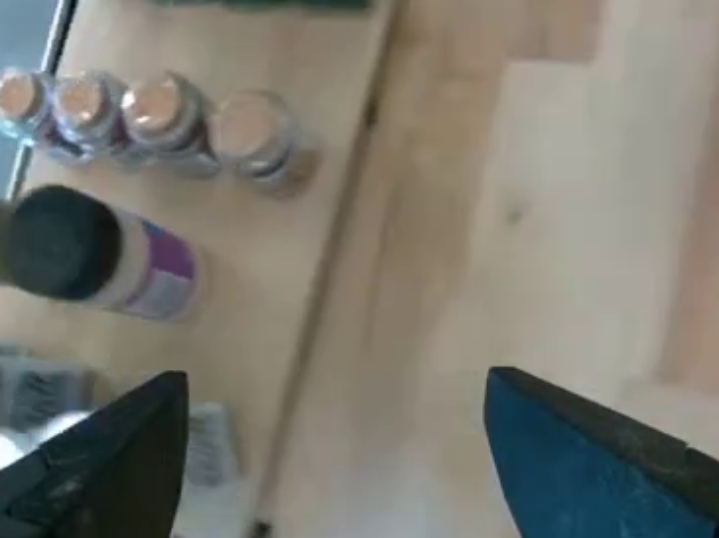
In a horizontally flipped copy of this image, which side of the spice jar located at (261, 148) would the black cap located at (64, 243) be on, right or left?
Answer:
right
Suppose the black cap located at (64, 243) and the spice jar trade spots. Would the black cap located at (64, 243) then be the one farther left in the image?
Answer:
no
